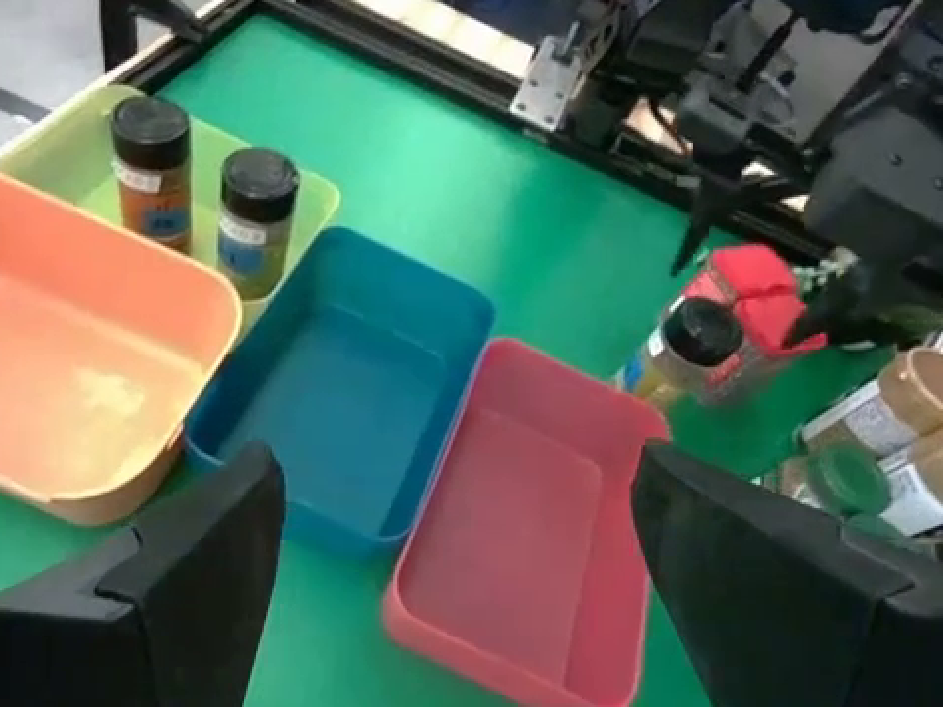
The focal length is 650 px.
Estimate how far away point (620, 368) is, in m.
0.51
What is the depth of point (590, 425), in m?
0.42
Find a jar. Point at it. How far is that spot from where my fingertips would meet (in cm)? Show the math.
Where the fingertips would meet: at (456, 477), depth ≈ 11.0 cm
Jar: at (149, 122), depth ≈ 37.3 cm
Forward = object depth − fingertip depth = 37.3 − 11.0 = 26.3 cm
Right of the fingertips ≈ -15.4 cm
Down from the fingertips ≈ -16.1 cm
Distance = √(forward² + right² + down²) = √(26.3² + (-15.4)² + (-16.1)²) = 34.5 cm
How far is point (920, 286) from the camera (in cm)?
31.2
